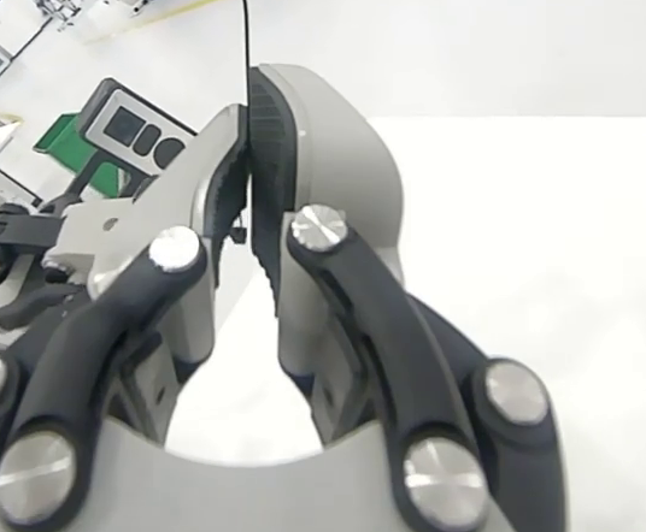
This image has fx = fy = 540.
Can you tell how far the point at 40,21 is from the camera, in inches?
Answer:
~207.3 inches
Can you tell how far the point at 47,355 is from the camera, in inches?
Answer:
~3.0 inches
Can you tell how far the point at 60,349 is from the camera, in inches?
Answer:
~3.0 inches
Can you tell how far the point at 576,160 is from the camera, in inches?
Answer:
~16.2 inches
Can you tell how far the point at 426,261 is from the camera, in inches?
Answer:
~17.3 inches
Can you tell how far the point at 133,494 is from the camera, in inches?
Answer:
~2.7 inches
